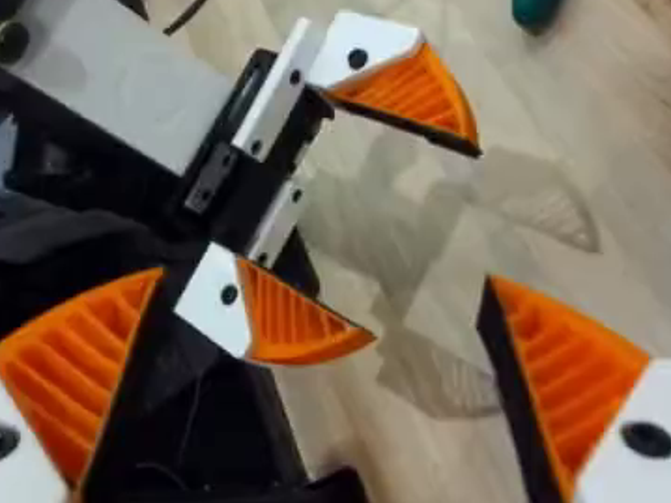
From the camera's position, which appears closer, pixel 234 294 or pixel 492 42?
pixel 234 294

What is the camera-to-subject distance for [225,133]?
13.50 inches

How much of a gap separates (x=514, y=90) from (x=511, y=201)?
0.080m

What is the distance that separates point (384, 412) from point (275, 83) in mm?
251

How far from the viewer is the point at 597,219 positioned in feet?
1.400

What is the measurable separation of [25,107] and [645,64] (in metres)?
0.361

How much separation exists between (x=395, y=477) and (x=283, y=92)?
270 millimetres

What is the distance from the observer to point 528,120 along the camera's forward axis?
1.542 ft

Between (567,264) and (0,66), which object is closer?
(0,66)

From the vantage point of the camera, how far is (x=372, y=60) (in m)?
0.325

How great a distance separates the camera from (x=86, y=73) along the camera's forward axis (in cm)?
31.7

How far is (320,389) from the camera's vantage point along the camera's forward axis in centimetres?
51.5

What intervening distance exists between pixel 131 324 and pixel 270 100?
20.3 cm

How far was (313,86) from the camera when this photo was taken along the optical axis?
1.131 ft

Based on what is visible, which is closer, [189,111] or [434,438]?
[189,111]

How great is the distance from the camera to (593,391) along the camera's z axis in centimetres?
13.2

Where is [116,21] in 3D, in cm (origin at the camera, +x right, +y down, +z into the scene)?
(-10.3, -10.9, 32.2)

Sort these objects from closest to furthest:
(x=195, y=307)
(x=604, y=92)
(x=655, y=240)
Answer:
(x=195, y=307) < (x=655, y=240) < (x=604, y=92)

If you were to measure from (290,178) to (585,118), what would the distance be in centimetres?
21.3

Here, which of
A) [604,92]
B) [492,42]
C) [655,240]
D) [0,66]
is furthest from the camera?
[492,42]

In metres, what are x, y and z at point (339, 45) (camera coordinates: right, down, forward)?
(0.002, -0.101, 0.338)

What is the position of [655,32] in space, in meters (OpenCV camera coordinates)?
(0.199, -0.136, 0.435)

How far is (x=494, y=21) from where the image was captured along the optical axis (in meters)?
0.506
